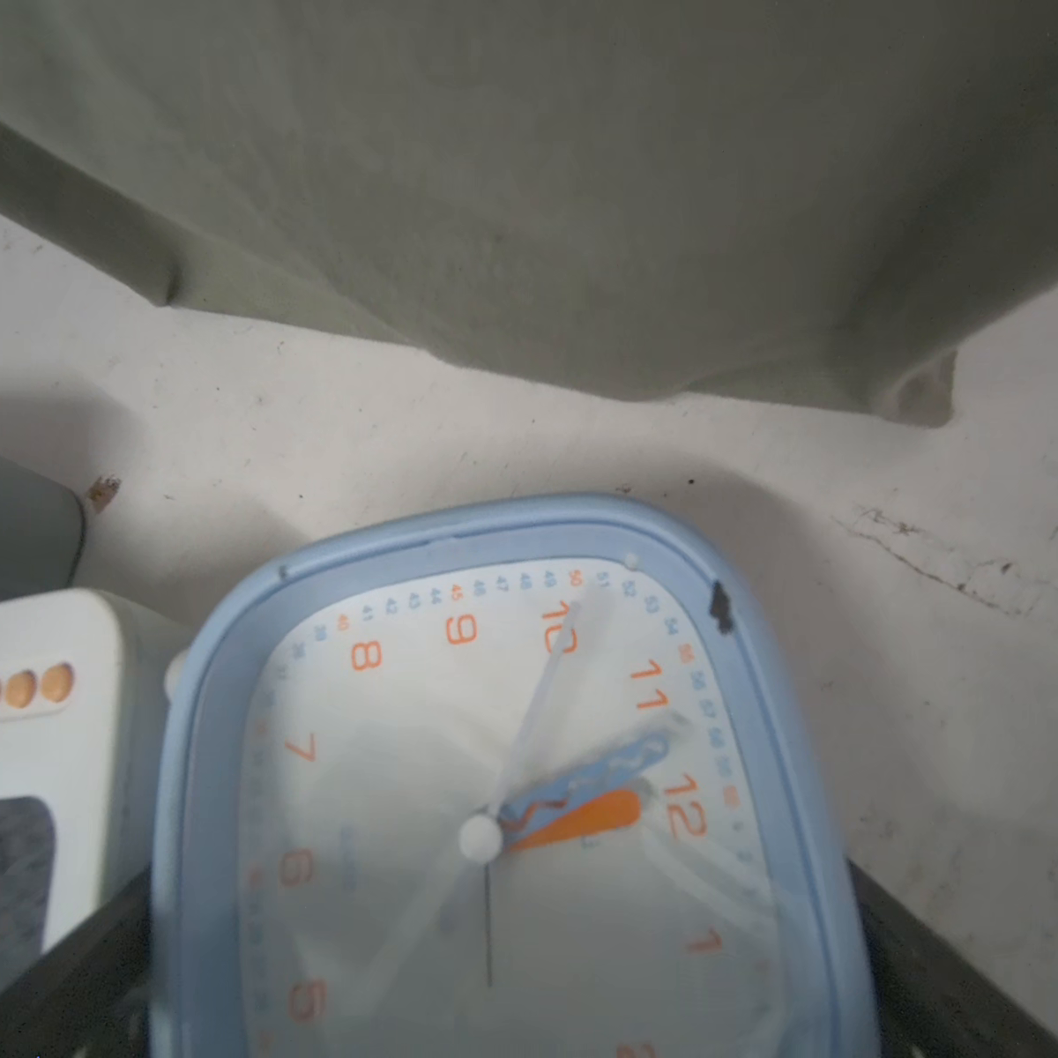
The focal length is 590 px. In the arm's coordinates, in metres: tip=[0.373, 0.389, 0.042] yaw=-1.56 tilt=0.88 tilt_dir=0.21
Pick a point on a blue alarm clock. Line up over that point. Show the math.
Blue alarm clock: pixel (494, 778)
Going straight down, the gripper lands at: (450, 880)
Gap right in the image ≈ 0.008 m
Gap up in the image ≈ 0.014 m
Image right, in the arm's axes = (cos(yaw), sin(yaw)) = (cos(-1.56), sin(-1.56)) = (0.011, -1.000)
Image up, in the arm's axes = (-sin(yaw), cos(yaw)) = (1.000, 0.011)
Move = gap right × image right + gap up × image up = 0.008 × (0.011, -1.000) + 0.014 × (1.000, 0.011) = (0.014, -0.008) m
Target = tip + move = (0.373, 0.389) + (0.014, -0.008) = (0.387, 0.381) m
Length of the move = √(0.014² + (-0.008)²) = 0.016 m
Lined up to begin with (within 0.02 m)? 0.016 < 0.02, so yes
